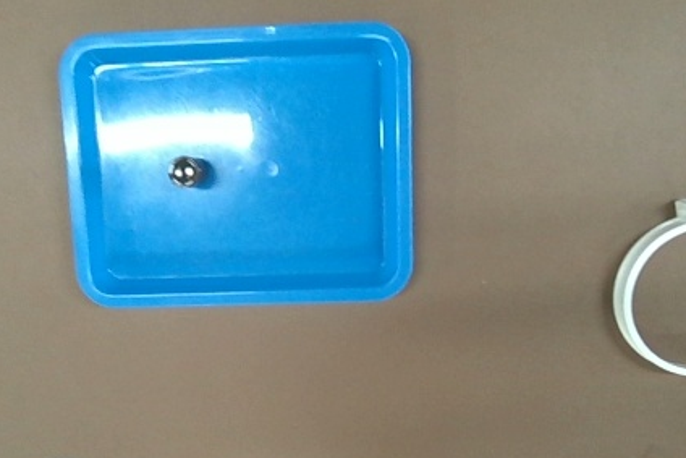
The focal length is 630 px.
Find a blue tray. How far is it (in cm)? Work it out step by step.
Position in the image: (241, 157)
Opposite edges: (69, 170), (410, 160)
Apparent span = √((410 - 69)² + (170 - 160)²) = 341 px
Real span ≈ 33.1 cm
Depth = focal length · real span / apparent span = 630 · 33.1 / 341 = 61.2 cm
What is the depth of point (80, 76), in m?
0.602
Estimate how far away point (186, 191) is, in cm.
63.6
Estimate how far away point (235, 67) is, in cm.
61.6
